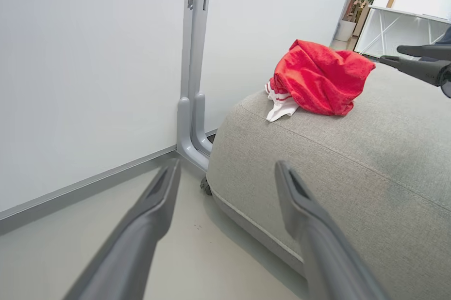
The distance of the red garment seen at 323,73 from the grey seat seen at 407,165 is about 0.205 metres.
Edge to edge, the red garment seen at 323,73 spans 0.144 metres.
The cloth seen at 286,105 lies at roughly 0.432 metres from the camera.
